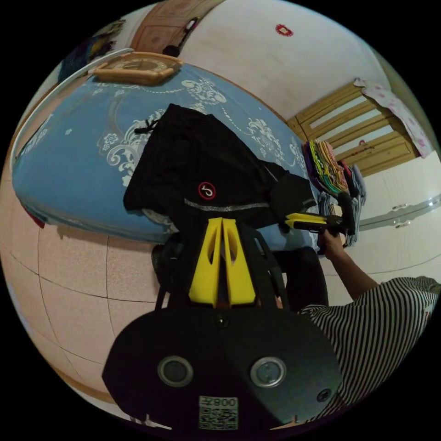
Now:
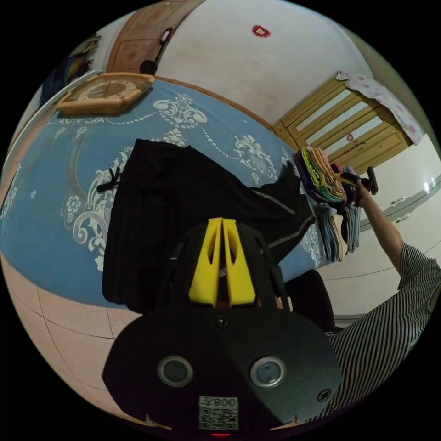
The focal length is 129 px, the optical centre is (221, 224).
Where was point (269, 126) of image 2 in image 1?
[284, 120]
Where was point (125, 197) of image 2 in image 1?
[158, 137]
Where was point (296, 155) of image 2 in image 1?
[304, 146]
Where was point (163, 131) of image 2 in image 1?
[189, 103]
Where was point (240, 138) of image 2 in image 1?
[254, 120]
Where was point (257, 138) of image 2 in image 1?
[269, 123]
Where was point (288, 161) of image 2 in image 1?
[295, 149]
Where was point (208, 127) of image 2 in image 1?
[227, 107]
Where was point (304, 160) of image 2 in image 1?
[311, 150]
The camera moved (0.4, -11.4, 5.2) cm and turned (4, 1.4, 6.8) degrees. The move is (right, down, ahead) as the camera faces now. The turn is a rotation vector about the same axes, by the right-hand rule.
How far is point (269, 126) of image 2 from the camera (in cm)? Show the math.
Match in image 1: (284, 120)
Lens distortion: too large to triangulate
Estimated depth ≈ 196.9 cm
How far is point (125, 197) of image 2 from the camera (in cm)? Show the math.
Match in image 1: (158, 137)
Lens distortion: too large to triangulate
Estimated depth ≈ 19.3 cm
